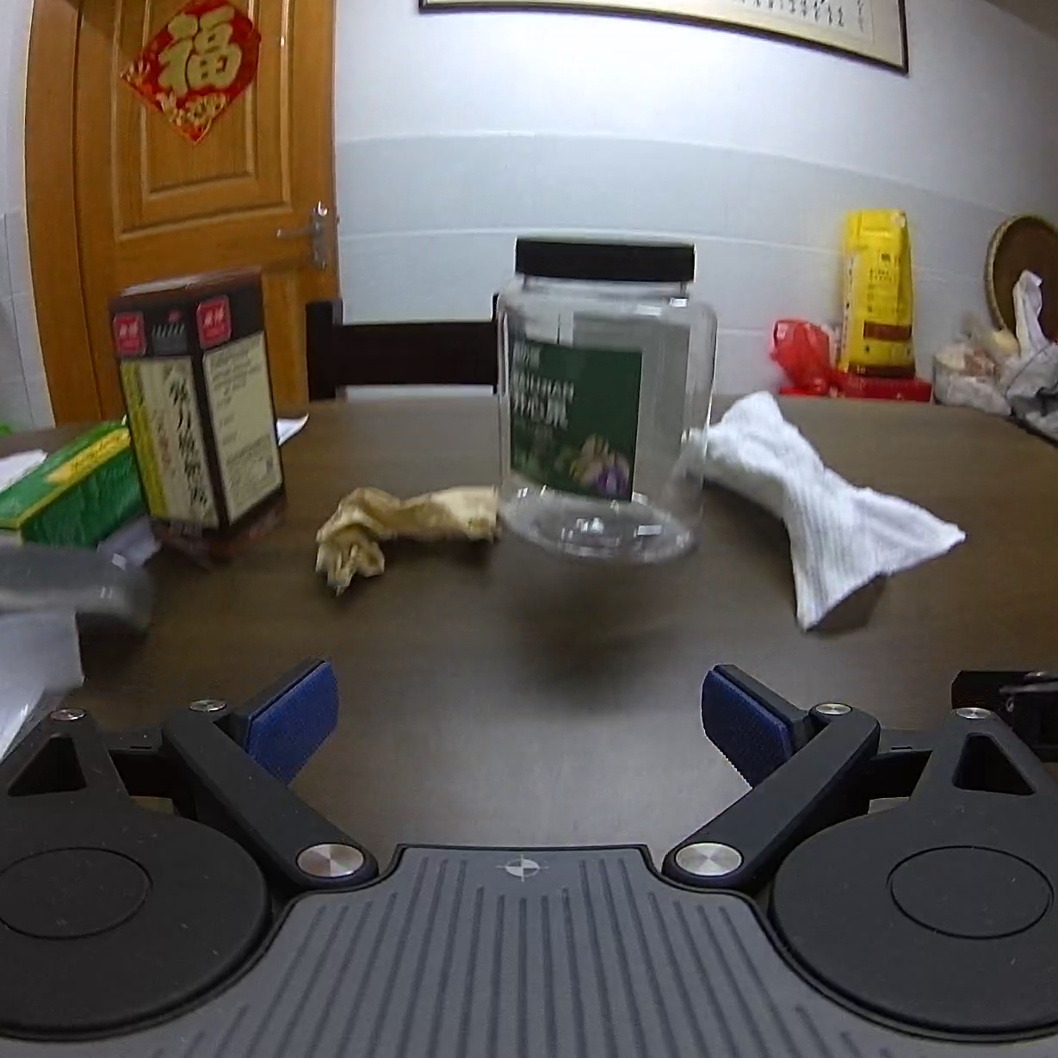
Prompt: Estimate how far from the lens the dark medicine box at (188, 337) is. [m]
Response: 0.278 meters

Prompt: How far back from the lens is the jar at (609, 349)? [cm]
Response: 28.7 centimeters

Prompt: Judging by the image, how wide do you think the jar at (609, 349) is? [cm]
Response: 10.9 centimeters

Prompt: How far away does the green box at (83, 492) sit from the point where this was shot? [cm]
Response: 31.2 centimeters

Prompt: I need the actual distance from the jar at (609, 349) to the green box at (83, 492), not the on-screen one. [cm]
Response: 30.3 centimeters

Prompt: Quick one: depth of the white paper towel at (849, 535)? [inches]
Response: 11.5 inches

